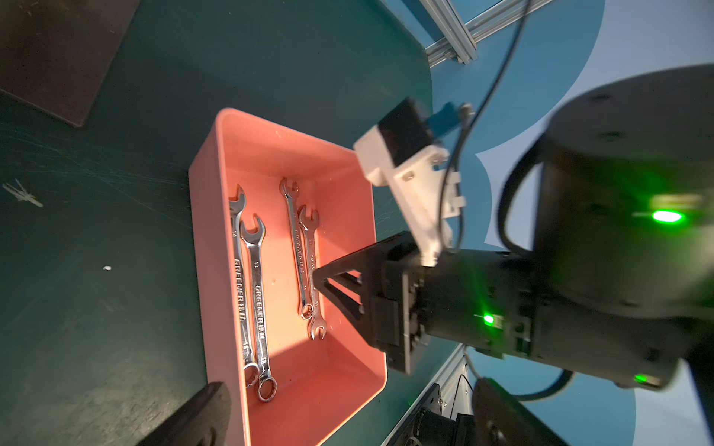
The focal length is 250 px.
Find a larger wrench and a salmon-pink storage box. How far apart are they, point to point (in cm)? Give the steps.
Larger wrench: pixel (291, 192), depth: about 28.1 cm
Salmon-pink storage box: pixel (331, 372), depth: about 28.8 cm
Difference across the image: about 19.8 cm
Depth difference = 28.8 - 28.1 = 0.7 cm
Total distance = sqrt(difference across the image^2 + depth difference^2) = sqrt(19.8^2 + 0.7^2) = 19.8 cm
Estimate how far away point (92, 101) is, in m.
0.166
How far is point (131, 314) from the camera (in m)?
0.177
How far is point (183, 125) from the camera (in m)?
0.206
